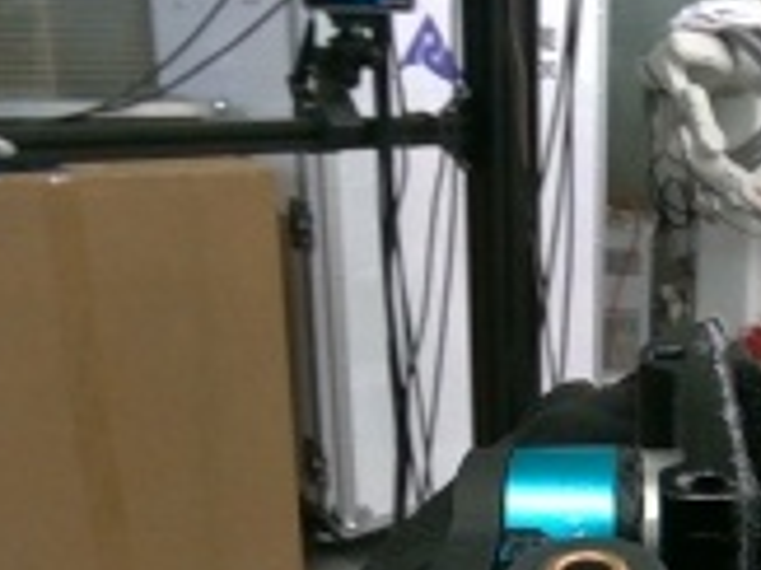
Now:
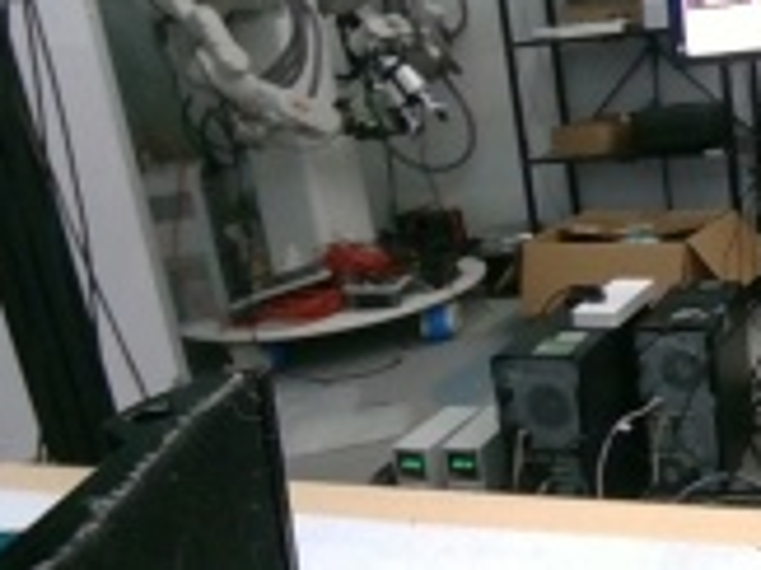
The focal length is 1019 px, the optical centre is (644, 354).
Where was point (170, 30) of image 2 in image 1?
[660, 101]
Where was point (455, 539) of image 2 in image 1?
out of view
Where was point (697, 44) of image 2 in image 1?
out of view
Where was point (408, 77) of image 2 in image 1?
out of view
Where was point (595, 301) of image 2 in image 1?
out of view
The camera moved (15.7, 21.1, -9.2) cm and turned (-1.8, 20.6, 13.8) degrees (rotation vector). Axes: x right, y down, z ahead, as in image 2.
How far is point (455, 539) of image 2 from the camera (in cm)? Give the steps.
In image 1: out of view, so can't triangulate
Depth by eye ≈ 54.7 cm
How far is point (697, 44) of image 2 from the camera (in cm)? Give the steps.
In image 1: out of view, so can't triangulate
Depth by eye ≈ 178.2 cm
